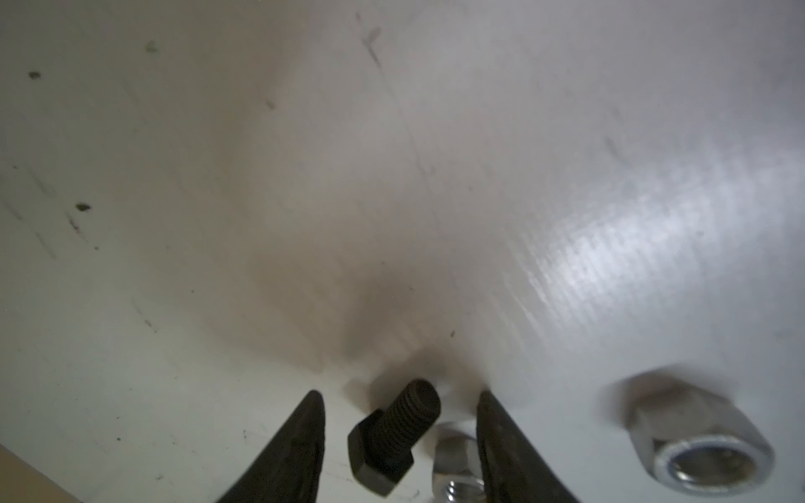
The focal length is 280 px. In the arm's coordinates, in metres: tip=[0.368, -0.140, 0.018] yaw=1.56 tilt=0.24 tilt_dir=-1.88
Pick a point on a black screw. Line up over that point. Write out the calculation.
Black screw: at (392, 435)
Spot straight below the gripper: (399, 413)
Offset right in the picture ≈ -0.001 m
Offset up in the picture ≈ -0.005 m
Picture right, in the arm's axes = (cos(yaw), sin(yaw)) = (cos(1.56), sin(1.56)) = (0.011, 1.000)
Picture up, in the arm's axes = (-sin(yaw), cos(yaw)) = (-1.000, 0.011)
Move = offset right * picture right + offset up * picture up = -0.001 * (0.011, 1.000) + (-0.005) * (-1.000, 0.011) = (0.005, -0.001) m
Goal = tip + move = (0.368, -0.140) + (0.005, -0.001) = (0.373, -0.141) m
Length of the move = sqrt(0.005^2 + (-0.001)^2) = 0.005 m
Lined up before moving (within 0.02 m)? 0.005 < 0.02, so yes
